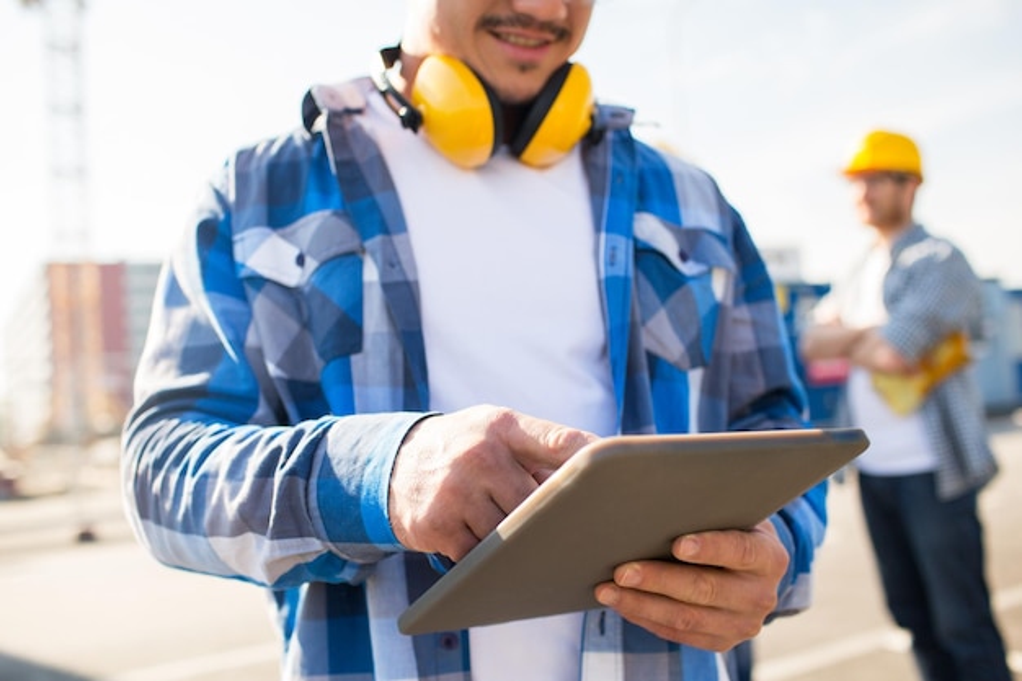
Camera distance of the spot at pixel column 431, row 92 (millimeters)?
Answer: About 2535 mm
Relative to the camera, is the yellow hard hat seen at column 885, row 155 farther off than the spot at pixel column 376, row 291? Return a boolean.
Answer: True
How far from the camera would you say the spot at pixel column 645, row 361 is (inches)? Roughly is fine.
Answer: About 99 in
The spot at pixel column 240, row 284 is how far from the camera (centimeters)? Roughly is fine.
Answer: About 243 cm
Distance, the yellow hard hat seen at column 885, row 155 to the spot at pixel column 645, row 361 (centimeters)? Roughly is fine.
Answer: About 217 cm
